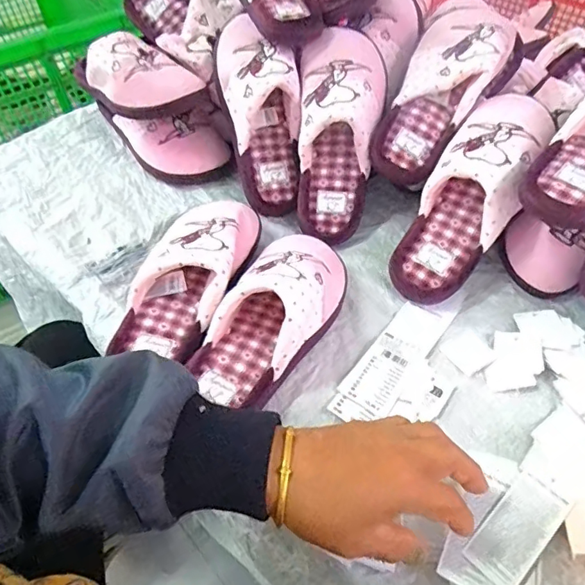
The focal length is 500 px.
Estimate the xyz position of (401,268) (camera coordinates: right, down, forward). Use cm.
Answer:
(11.6, -2.6, 53.3)

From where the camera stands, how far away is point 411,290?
52.4 centimetres

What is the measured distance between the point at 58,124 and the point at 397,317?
54.1cm

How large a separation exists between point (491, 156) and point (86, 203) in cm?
45.7

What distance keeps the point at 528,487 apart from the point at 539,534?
0.03 metres

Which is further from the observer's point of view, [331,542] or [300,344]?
[300,344]

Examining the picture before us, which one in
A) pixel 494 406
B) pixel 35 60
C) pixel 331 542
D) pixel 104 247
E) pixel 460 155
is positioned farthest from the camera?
pixel 35 60

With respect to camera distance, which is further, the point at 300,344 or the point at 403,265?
the point at 403,265

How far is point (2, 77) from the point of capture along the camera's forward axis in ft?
2.83

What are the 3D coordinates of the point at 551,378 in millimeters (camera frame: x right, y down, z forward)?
(240, 80, 464)

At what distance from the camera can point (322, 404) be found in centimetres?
45.1

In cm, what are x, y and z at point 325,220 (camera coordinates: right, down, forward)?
(3.8, -8.3, 57.9)

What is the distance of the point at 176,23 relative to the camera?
668mm

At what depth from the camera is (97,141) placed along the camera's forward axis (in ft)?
2.23

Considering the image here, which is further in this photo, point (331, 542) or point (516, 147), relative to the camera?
point (516, 147)

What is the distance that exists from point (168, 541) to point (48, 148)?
63.7 centimetres

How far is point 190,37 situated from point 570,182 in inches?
18.37

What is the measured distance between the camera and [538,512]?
0.36 metres

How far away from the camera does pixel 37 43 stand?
0.86 meters

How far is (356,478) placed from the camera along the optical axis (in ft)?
0.99

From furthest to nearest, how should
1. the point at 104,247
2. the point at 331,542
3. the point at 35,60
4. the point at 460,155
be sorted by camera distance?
the point at 35,60 → the point at 104,247 → the point at 460,155 → the point at 331,542

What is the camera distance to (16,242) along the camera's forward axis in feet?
1.87

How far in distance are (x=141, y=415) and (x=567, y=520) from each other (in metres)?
0.31
